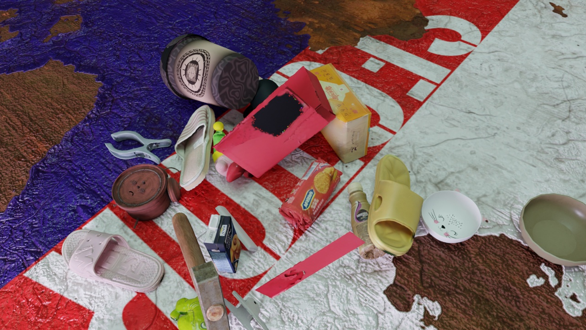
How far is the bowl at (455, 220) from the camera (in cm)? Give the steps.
Edge pixels: (420, 216), (482, 216)
Actual span ≈ 12.5 cm
Apparent span = 482 - 420 = 62 px
Focal length ≈ 420 px
Distance from the camera = focal length × actual span / apparent span = 420 × 12.5 / 62 = 84.7 cm
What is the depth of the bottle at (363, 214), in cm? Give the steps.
Edge pixels: (350, 183), (373, 258)
Actual span ≈ 16.2 cm
Apparent span = √((373 - 350)² + (258 - 183)²) = 78 px
Distance from the camera = focal length × actual span / apparent span = 420 × 16.2 / 78 = 87.2 cm
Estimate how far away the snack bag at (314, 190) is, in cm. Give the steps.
Edge pixels: (331, 165), (290, 222)
Actual span ≈ 15.2 cm
Apparent span = √((331 - 290)² + (222 - 165)²) = 70 px
Distance from the camera = focal length × actual span / apparent span = 420 × 15.2 / 70 = 91.2 cm
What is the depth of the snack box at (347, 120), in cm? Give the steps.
Edge pixels: (330, 63), (346, 163)
Actual span ≈ 24.0 cm
Apparent span = √((346 - 330)² + (163 - 63)²) = 101 px
Distance from the camera = focal length × actual span / apparent span = 420 × 24.0 / 101 = 99.8 cm
